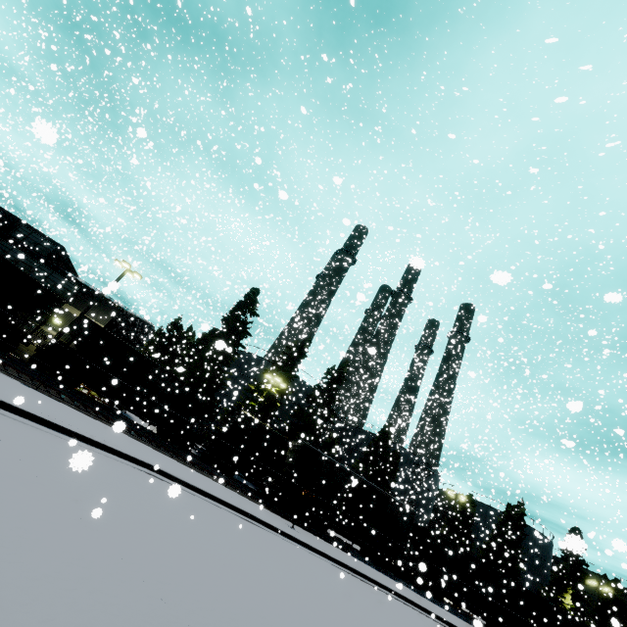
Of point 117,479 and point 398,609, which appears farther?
point 398,609

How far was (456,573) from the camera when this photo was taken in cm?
2500

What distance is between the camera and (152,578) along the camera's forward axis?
4.71 metres

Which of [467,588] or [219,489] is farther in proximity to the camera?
[467,588]

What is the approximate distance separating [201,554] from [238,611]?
197 centimetres

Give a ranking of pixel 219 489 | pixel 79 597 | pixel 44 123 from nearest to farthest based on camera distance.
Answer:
1. pixel 44 123
2. pixel 79 597
3. pixel 219 489

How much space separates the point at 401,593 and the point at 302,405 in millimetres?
24294

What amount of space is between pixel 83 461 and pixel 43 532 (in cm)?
279

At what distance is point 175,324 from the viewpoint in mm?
32500

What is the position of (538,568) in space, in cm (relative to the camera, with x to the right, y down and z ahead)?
(3236, 3673, 4512)

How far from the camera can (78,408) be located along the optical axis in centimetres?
1606

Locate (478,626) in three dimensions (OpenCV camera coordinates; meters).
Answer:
(3.48, 6.60, 6.61)

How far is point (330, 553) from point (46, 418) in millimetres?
15388

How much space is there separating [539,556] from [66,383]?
63.4 metres

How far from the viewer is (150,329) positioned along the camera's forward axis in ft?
136

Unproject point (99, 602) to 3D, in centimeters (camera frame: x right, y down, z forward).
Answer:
(-243, 327, 355)

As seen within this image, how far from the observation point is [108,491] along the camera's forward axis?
24.1 ft

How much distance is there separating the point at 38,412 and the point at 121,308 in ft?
74.7

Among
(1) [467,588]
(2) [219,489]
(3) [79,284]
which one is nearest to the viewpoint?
(2) [219,489]

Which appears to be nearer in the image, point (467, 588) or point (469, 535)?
point (467, 588)

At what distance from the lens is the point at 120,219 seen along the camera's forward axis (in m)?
13.8

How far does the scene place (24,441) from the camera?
7387 millimetres

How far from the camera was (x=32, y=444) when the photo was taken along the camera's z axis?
750 centimetres
